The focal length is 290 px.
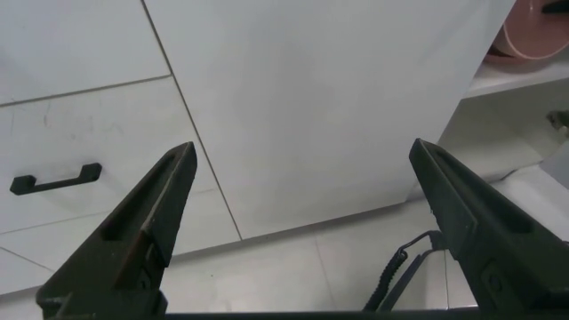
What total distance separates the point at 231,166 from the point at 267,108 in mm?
117

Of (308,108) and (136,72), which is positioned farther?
(308,108)

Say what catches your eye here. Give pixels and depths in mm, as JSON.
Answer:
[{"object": "closed white door", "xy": [338, 106], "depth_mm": 385}]

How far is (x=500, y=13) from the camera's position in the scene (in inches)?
12.99

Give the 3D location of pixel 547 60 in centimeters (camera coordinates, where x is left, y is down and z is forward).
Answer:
(-45.2, -17.9, 48.3)

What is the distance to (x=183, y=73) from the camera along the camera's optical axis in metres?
0.29

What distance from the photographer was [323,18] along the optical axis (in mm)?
282

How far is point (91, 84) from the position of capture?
0.28 meters

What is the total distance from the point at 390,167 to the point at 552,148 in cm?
44.5

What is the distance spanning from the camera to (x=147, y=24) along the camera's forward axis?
24.9 cm

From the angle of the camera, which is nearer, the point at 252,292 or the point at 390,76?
the point at 390,76

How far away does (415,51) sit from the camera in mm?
343

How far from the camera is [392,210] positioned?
784mm

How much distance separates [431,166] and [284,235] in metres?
0.67

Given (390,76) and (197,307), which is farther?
(197,307)

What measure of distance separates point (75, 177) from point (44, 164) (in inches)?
1.53

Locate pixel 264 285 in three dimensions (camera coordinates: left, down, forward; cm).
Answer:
(4.1, 28.2, 67.5)

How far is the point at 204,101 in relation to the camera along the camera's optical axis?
0.33m
